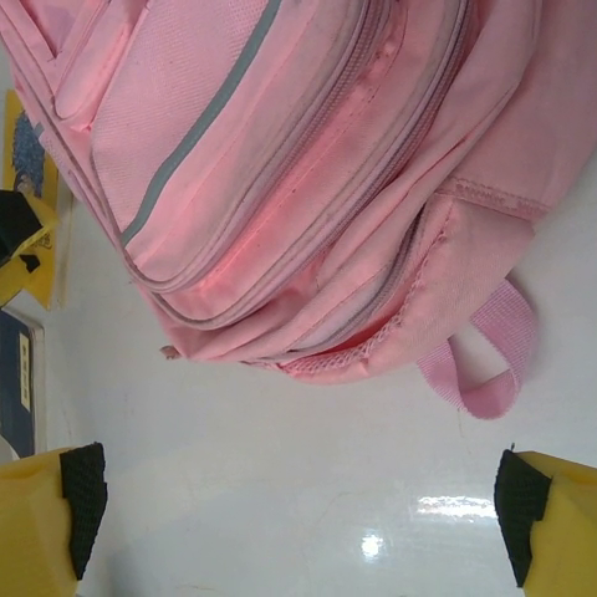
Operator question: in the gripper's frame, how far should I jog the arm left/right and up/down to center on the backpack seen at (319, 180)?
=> 8 millimeters to the right and 25 millimeters up
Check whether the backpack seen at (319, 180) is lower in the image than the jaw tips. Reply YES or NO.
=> NO
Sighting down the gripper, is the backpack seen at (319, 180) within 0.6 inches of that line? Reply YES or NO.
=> NO
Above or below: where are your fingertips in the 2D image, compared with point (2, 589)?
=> above
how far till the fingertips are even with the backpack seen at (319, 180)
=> approximately 135 millimeters
